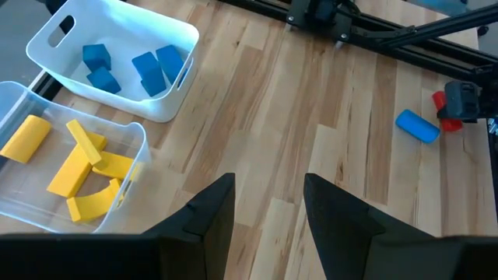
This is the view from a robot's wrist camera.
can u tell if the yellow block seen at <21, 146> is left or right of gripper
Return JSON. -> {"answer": "left"}
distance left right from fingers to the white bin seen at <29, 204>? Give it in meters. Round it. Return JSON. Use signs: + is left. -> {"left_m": 0.30}
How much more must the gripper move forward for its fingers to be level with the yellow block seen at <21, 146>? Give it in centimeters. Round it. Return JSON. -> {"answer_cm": 21}
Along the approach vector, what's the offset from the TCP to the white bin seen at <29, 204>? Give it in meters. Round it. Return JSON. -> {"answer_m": 0.18}
